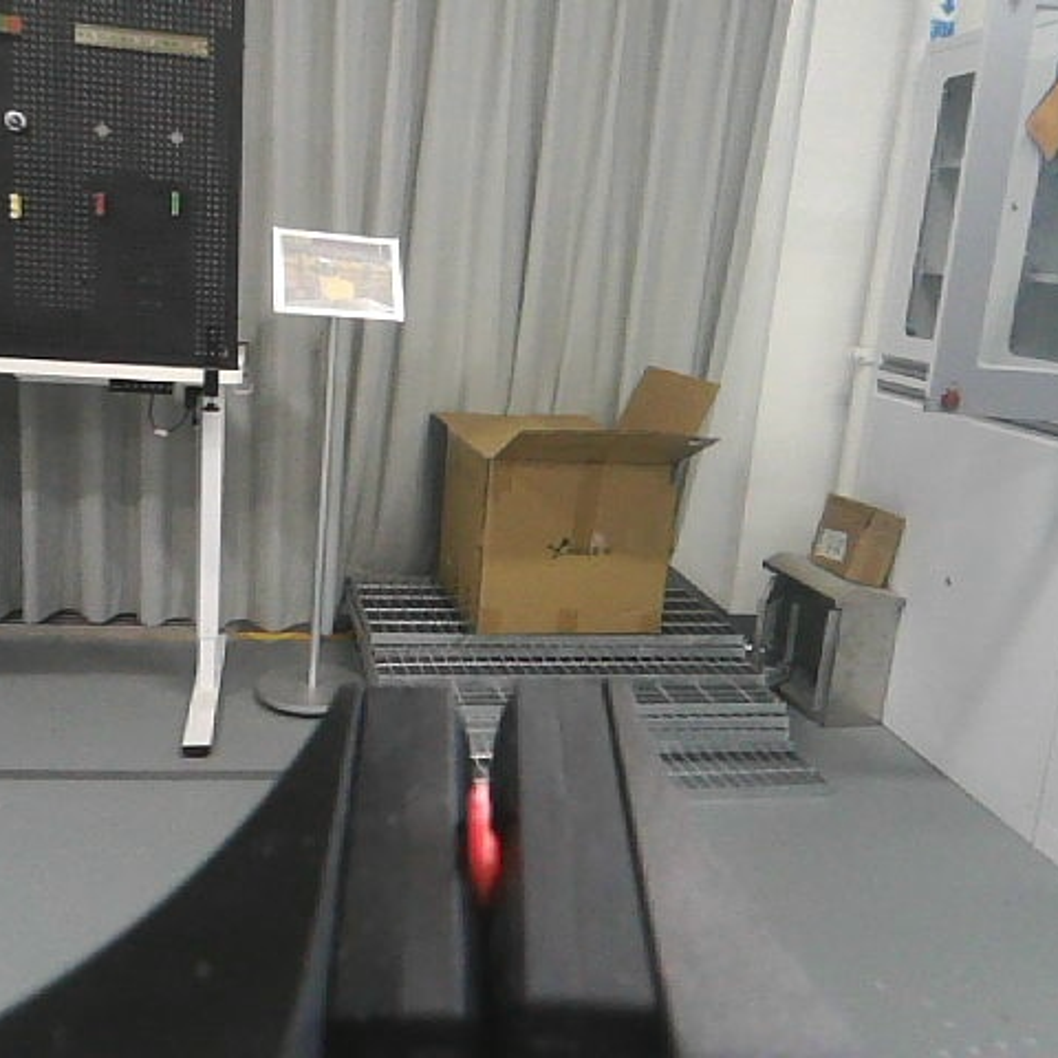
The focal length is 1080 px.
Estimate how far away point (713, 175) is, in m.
3.043
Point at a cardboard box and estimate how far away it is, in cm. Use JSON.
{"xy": [558, 501], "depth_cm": 257.6}
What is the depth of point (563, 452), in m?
2.518
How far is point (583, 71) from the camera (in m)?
2.948
